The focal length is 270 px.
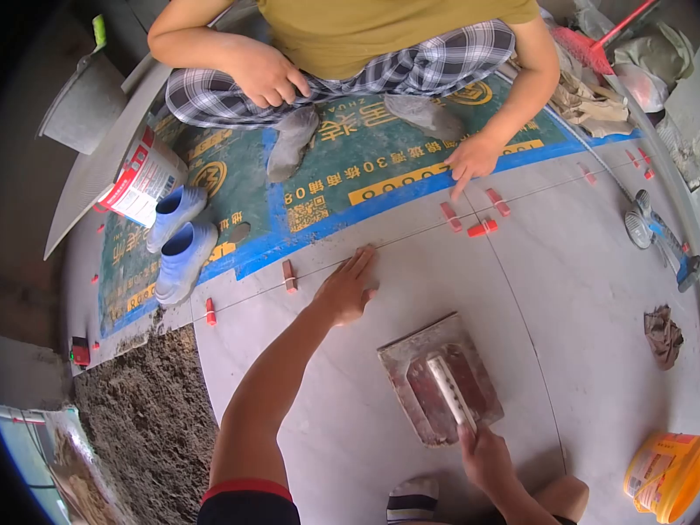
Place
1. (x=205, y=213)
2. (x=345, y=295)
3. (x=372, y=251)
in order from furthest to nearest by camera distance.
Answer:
(x=205, y=213)
(x=372, y=251)
(x=345, y=295)

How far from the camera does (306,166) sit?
66.7 centimetres

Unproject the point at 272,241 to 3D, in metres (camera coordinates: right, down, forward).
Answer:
(-0.187, -0.051, 0.628)

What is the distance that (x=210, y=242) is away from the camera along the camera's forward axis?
2.115 feet

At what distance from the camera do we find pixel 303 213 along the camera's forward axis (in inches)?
24.73

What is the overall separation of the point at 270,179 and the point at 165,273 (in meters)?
0.38

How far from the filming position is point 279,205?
65.0 cm

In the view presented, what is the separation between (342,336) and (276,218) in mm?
323

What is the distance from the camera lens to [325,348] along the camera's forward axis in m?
0.52

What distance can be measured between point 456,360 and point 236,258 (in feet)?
1.81

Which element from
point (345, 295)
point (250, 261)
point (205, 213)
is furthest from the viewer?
point (205, 213)

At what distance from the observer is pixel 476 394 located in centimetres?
37.2

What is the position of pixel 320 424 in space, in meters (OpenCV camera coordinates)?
(-0.068, 0.330, 0.480)

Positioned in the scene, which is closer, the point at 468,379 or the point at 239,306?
the point at 468,379

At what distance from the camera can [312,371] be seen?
516 mm

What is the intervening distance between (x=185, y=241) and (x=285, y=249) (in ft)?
0.92

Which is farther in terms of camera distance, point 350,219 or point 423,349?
point 350,219

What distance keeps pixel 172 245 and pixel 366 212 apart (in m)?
0.54

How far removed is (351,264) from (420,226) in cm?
16.6

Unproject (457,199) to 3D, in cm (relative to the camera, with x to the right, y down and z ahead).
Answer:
(23.4, -14.1, 54.9)

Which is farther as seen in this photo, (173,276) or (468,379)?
(173,276)

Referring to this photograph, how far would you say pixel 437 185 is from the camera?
572 mm

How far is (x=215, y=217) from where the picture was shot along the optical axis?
0.70 m
